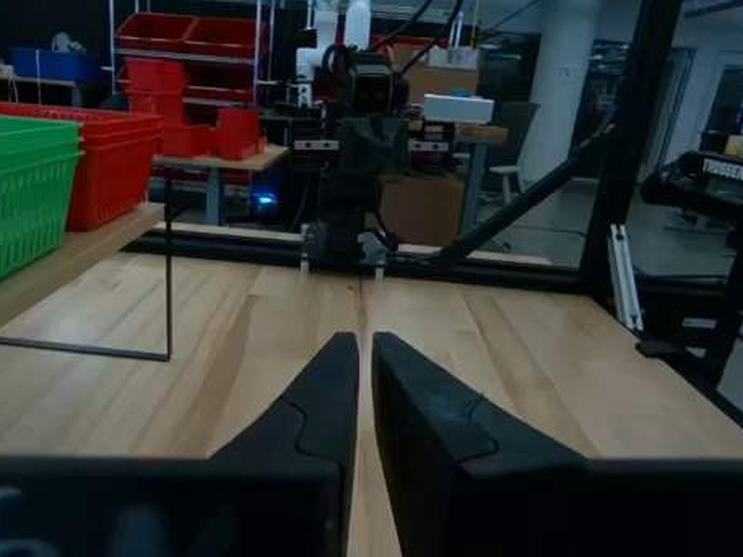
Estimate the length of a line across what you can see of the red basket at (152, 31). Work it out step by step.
Actual size ≈ 59.8 cm
Edges: (119, 29), (186, 34)
Size in pixels = √((186 - 119)² + (34 - 29)²) = 67 px
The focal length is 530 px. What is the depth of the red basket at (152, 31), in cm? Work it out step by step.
Depth = focal length × actual size / size in pixels = 530 × 59.8 / 67 = 473.0 cm
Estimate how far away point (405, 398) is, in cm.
7.9
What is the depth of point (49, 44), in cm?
486.6
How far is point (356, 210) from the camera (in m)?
0.764
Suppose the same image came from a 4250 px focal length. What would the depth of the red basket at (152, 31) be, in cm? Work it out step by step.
Depth = focal length × actual size / size in pixels = 4250 × 59.8 / 67 = 3793.3 cm
